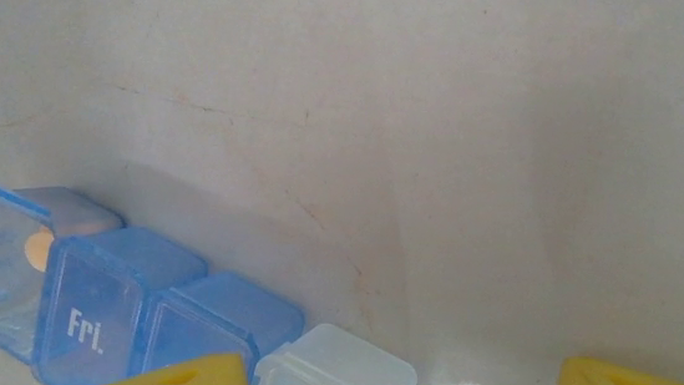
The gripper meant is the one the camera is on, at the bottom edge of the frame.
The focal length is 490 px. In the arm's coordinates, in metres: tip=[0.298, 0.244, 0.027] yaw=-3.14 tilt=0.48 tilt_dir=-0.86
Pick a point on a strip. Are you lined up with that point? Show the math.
Strip: at (112, 304)
Going straight down, the gripper lands at: (408, 370)
Offset right in the picture ≈ -0.062 m
Offset up in the picture ≈ 0.010 m
Picture right, in the arm's axes = (cos(yaw), sin(yaw)) = (cos(-3.14), sin(-3.14)) = (-1.000, -0.002)
Picture up, in the arm's axes = (-sin(yaw), cos(yaw)) = (0.002, -1.000)
Move = offset right × picture right + offset up × picture up = -0.062 × (-1.000, -0.002) + 0.010 × (0.002, -1.000) = (0.062, -0.010) m
Goal = tip + move = (0.298, 0.244) + (0.062, -0.010) = (0.360, 0.234) m
Length of the move = √(0.062² + (-0.010)²) = 0.063 m
Lined up (within 0.02 m)? 0.063 ≥ 0.02, so no
